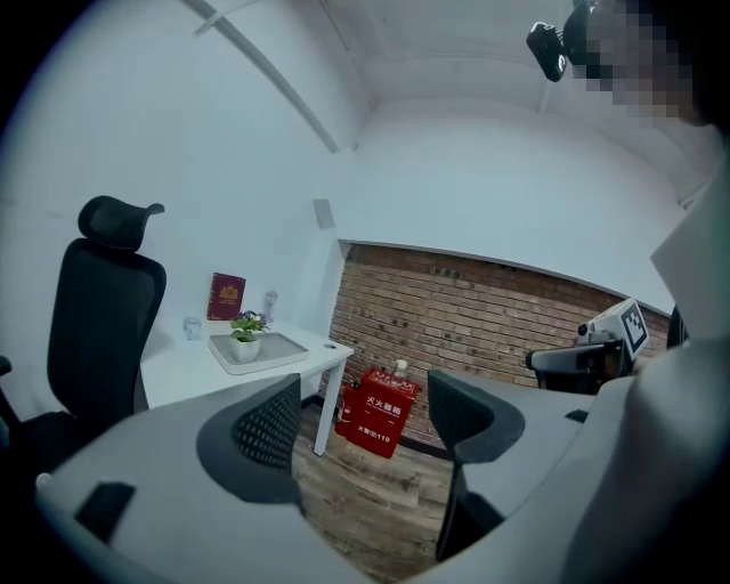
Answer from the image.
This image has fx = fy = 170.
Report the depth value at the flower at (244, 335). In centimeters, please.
40.9

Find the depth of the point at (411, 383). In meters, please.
1.029

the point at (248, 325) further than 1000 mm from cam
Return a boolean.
false

